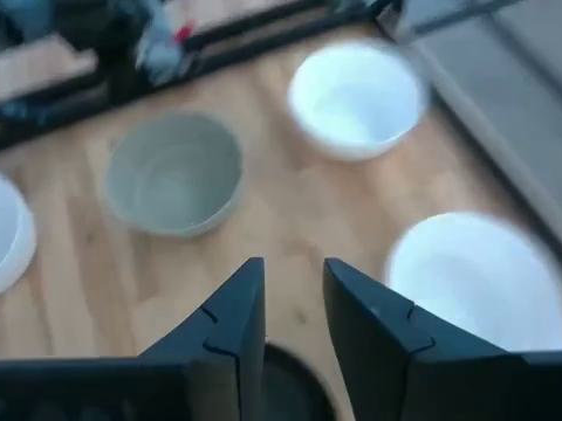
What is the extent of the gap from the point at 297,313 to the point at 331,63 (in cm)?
32.5

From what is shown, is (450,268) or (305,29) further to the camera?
(305,29)

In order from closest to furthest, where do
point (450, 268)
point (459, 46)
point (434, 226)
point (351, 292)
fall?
point (351, 292), point (434, 226), point (450, 268), point (459, 46)

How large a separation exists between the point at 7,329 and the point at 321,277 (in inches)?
14.13

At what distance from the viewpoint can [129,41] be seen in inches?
17.67

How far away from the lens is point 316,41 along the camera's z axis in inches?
23.17

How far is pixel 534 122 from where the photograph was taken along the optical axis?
1579 mm

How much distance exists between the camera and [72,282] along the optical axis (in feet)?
1.435

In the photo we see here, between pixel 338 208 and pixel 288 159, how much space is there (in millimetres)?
94

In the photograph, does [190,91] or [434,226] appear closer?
[434,226]

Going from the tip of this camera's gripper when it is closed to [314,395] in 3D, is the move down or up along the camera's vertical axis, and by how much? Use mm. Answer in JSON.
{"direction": "down", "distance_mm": 168}

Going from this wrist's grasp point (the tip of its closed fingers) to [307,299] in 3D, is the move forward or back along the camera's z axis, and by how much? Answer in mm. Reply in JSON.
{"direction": "forward", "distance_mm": 315}

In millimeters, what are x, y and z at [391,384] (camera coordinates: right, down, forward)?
(19, 30, 67)

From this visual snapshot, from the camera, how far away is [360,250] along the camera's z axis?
0.446m

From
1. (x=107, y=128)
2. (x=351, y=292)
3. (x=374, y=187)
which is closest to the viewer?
(x=351, y=292)

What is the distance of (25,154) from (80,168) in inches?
3.49

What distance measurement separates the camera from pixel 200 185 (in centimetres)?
48.3

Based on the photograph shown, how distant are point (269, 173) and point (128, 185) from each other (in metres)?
0.177

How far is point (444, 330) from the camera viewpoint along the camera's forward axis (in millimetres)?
67

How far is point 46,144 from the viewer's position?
521 mm

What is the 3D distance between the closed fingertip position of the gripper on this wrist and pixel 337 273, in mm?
16

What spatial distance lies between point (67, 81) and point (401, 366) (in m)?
0.622

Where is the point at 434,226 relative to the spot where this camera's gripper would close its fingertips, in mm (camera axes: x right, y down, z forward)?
(151, -2, 288)

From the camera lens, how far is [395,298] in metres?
0.081

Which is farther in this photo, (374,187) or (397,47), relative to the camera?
(397,47)

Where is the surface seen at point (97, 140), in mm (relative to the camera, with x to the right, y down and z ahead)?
(-255, -97, 521)

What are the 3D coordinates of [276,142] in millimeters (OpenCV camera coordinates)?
(-6, -92, 513)
